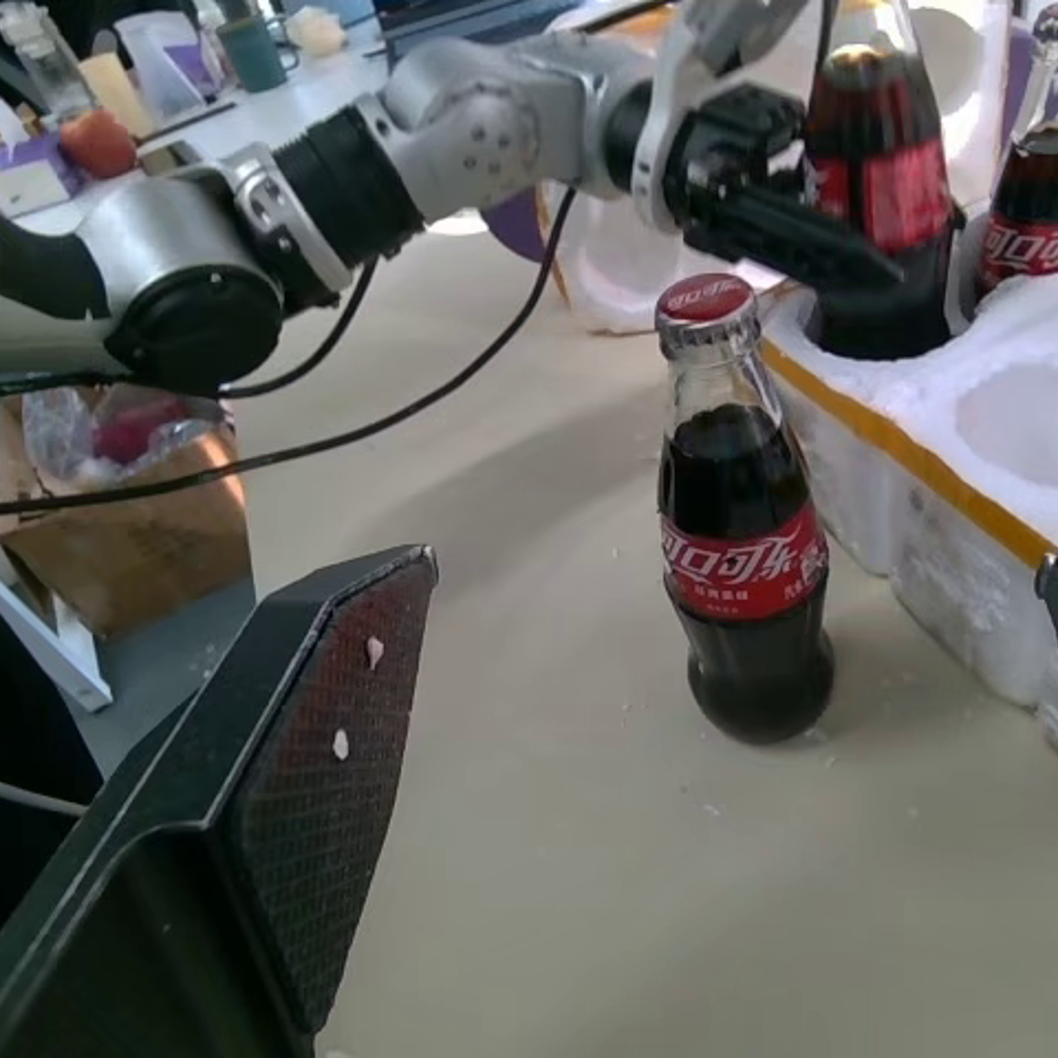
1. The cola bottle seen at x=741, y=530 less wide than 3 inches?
Yes.
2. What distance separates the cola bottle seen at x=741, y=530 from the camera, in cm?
The estimated depth of the cola bottle seen at x=741, y=530 from the camera is 26.1 centimeters.
